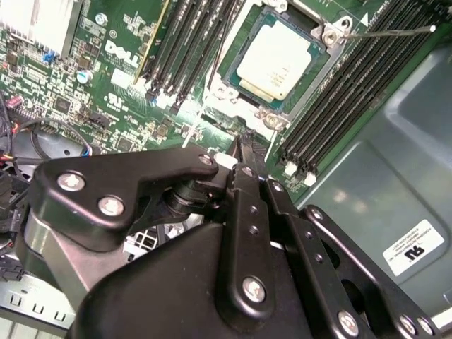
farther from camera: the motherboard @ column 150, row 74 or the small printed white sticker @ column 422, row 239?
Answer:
the motherboard
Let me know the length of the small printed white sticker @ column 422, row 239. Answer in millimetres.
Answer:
~29 mm
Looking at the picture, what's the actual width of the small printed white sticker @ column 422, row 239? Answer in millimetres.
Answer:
~14 mm
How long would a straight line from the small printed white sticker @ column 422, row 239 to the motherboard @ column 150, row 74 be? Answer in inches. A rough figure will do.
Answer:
~8 in
